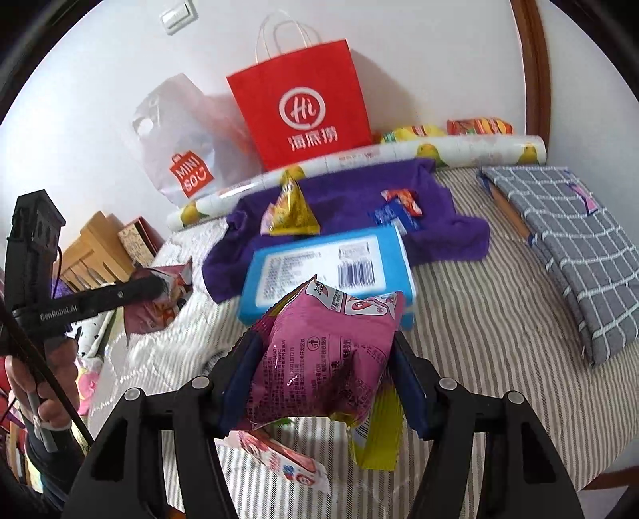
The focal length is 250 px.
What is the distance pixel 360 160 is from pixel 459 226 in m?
0.229

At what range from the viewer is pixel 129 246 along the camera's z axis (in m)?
0.726

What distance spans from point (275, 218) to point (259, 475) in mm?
304

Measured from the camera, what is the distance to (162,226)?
731 mm

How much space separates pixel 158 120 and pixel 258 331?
1.554ft

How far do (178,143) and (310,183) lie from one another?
0.285m

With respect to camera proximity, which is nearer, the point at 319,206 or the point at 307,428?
the point at 307,428

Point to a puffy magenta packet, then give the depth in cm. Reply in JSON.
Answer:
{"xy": [319, 351], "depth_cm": 9.3}

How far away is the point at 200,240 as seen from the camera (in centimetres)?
45.7

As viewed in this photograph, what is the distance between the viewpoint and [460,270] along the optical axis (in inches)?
9.73

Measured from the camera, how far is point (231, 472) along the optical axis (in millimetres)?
157

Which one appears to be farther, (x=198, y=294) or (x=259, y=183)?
(x=259, y=183)

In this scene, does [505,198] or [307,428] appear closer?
[307,428]

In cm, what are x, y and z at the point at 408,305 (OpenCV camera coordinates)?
(6.8, 2.7, 18.9)

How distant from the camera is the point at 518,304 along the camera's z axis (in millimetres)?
195

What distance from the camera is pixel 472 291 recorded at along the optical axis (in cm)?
22.5

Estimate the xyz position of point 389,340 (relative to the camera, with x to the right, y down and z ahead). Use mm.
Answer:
(29, 30, 103)

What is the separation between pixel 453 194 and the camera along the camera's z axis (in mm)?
344
